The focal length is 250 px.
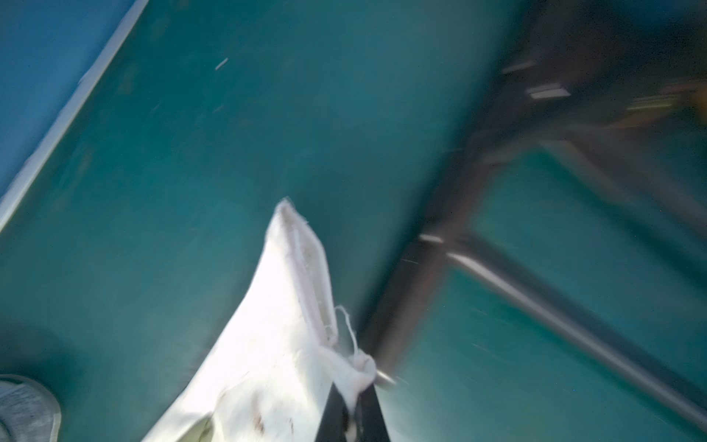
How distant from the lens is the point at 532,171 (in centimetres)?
23.5

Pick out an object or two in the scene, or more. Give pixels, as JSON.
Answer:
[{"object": "glove", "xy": [275, 345]}]

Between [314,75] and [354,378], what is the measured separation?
0.712 ft

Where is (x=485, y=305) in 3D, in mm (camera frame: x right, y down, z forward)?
(126, 57, 228)

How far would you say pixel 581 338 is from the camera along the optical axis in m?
0.224

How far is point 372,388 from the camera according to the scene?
0.085 metres

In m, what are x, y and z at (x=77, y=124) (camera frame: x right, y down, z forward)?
(-0.200, -0.080, 0.183)

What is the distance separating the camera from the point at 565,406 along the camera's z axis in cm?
23.9

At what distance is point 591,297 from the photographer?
0.802 feet

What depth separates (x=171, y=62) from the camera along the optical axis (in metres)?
0.193

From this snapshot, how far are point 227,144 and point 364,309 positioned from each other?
0.552 feet

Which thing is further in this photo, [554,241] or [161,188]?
[554,241]

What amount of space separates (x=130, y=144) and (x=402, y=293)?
0.777 ft

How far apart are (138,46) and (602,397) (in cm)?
50.6

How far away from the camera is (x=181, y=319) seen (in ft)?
0.625

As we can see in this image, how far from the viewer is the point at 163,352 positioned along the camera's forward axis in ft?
0.618

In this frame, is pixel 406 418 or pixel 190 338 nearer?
pixel 190 338
